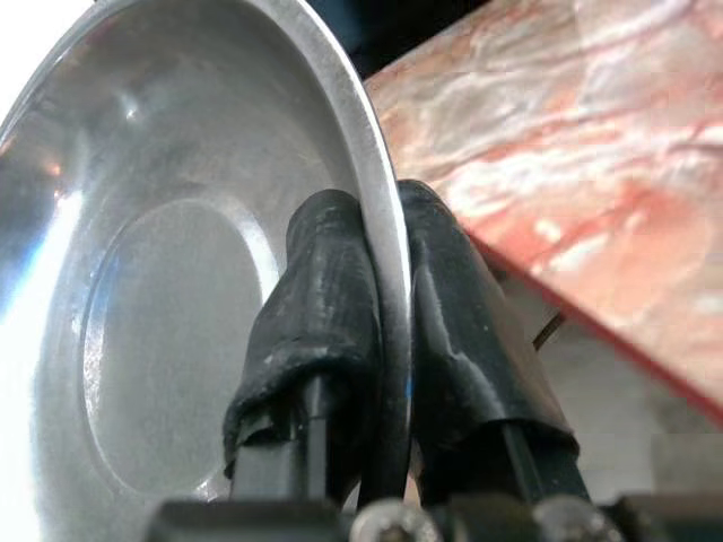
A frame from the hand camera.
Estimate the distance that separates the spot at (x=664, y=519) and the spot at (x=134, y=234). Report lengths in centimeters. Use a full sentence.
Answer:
In the real scene, the spot at (x=664, y=519) and the spot at (x=134, y=234) are separated by 16.2 centimeters, point to point.
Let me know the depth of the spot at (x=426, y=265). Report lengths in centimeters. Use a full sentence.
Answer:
Looking through the camera, the spot at (x=426, y=265) is about 6.4 centimeters away.
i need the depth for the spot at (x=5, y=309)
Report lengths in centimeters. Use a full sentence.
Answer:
Along the camera's viewing axis, the spot at (x=5, y=309) is 16.9 centimeters out.
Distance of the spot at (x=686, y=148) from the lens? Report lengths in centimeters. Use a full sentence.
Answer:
The camera sees the spot at (x=686, y=148) at a depth of 26.8 centimeters.
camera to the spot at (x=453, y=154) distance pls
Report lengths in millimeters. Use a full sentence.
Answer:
The range from the camera to the spot at (x=453, y=154) is 412 millimeters.
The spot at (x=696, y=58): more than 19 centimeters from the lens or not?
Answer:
Yes.
